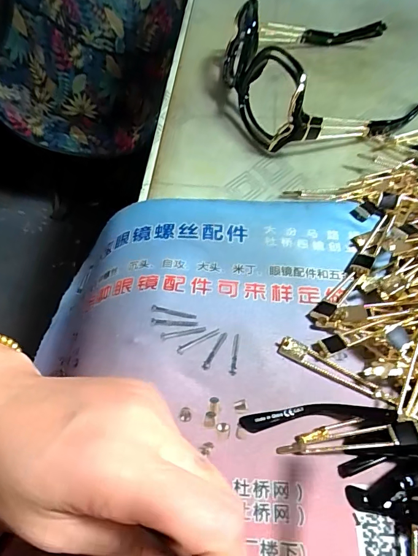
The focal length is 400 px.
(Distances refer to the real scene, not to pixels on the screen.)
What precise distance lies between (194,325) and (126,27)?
3.925 feet

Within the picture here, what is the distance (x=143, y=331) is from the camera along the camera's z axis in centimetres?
21.9

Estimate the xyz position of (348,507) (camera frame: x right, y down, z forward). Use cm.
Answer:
(6.5, 10.6, 17.8)

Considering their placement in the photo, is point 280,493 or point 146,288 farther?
point 146,288

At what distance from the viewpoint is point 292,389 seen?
20.8cm

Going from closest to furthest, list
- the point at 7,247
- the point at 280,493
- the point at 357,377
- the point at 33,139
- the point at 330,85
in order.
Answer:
the point at 280,493, the point at 357,377, the point at 330,85, the point at 33,139, the point at 7,247

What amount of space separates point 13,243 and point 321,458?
1.270 metres

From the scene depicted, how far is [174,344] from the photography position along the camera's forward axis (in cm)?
21.6

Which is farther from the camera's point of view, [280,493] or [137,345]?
[137,345]

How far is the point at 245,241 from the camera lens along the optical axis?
262mm

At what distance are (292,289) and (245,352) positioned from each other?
53 millimetres

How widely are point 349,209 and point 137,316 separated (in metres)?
0.163

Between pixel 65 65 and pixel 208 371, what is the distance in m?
1.142

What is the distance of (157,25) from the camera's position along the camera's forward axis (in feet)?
3.765

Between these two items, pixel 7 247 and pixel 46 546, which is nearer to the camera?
pixel 46 546

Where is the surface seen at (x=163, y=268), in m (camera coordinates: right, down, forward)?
(-0.028, -0.005, 0.246)

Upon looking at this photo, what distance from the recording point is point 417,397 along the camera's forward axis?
0.646 feet

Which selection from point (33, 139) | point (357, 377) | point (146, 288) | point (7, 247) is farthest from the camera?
point (7, 247)

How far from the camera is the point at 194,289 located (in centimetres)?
23.8

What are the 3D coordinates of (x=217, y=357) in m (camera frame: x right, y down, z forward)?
(0.005, 0.044, 0.215)

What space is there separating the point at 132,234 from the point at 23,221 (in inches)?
45.44

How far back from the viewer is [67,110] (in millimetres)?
1080

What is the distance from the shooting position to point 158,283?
0.237m
